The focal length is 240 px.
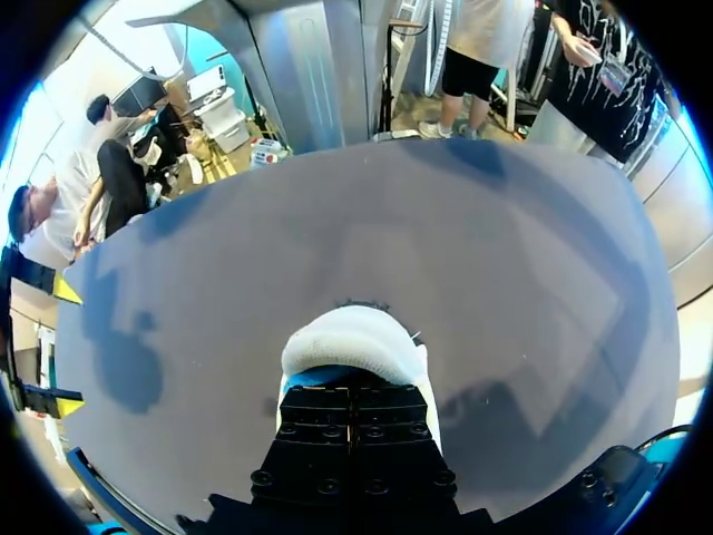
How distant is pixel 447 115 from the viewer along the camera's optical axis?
117.9cm

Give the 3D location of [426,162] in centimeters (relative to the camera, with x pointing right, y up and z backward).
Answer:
(8.6, 13.3, -25.2)

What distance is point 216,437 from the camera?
0.500ft

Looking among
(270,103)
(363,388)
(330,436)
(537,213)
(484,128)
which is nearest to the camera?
(330,436)

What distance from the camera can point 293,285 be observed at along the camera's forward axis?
20.5 cm

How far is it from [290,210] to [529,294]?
0.854 ft

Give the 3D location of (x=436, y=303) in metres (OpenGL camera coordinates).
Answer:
(0.068, -0.026, -0.189)

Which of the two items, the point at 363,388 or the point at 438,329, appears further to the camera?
the point at 438,329

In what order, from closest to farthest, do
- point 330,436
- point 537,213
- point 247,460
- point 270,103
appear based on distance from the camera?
point 330,436 < point 247,460 < point 537,213 < point 270,103

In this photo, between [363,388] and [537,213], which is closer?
[363,388]

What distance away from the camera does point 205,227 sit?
242mm

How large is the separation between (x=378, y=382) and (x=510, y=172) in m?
0.31

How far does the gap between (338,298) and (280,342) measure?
0.06 m

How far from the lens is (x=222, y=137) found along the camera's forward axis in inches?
53.07

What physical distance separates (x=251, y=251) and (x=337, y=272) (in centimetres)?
9.3

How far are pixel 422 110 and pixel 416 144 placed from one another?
173.9 cm

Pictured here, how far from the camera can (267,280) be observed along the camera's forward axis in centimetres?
20.9

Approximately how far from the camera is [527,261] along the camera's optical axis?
0.20 m

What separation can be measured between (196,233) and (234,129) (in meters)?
1.69

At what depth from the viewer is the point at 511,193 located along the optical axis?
22.8cm

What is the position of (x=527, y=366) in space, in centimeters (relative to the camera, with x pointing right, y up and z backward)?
(15.5, -8.4, -15.8)

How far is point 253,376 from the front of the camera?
0.577ft

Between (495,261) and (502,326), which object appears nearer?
(502,326)
